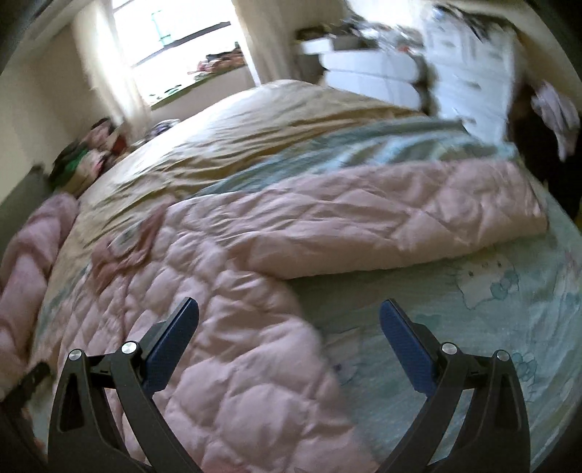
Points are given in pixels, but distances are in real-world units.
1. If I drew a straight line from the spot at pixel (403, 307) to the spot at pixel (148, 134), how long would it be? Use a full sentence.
The direct distance between the spot at pixel (403, 307) and the spot at pixel (148, 134) works out to 100.8 in.
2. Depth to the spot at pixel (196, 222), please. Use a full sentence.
From the viewpoint of this photo, the spot at pixel (196, 222) is 12.4 in away.
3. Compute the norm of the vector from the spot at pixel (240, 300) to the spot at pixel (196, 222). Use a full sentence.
As the crow flies, the spot at pixel (240, 300) to the spot at pixel (196, 222) is 6.8 in.
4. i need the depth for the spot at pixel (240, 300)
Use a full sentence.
As far as I can tell, the spot at pixel (240, 300) is 7.8 in from the camera.
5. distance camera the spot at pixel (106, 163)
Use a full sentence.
From the viewpoint of this photo, the spot at pixel (106, 163) is 54.0 in away.
